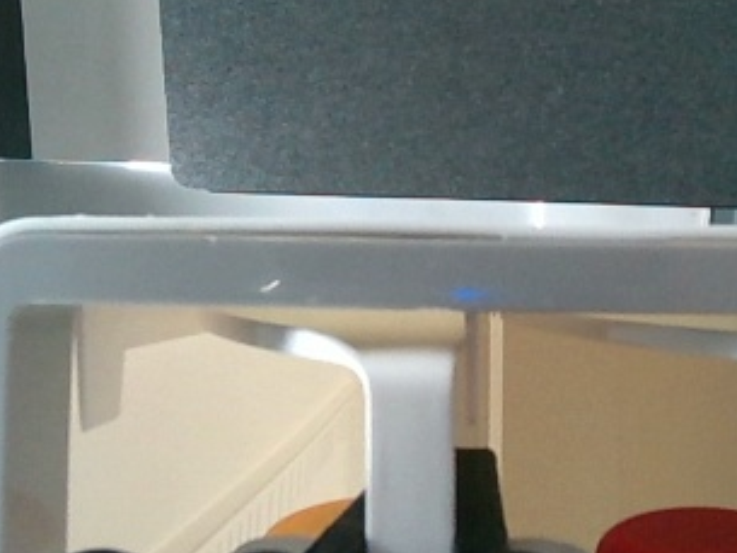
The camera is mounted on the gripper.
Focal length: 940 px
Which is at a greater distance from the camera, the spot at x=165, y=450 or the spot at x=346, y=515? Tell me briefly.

the spot at x=165, y=450

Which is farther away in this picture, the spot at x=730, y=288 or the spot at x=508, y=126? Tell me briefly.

The spot at x=508, y=126, by depth.

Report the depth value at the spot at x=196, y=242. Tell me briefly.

Maybe 141 mm.

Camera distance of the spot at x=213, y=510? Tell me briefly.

Estimated at 240 mm.

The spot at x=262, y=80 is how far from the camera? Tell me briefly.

It's about 2589 mm away.

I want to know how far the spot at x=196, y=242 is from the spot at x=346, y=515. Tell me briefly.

Just about 45 mm.

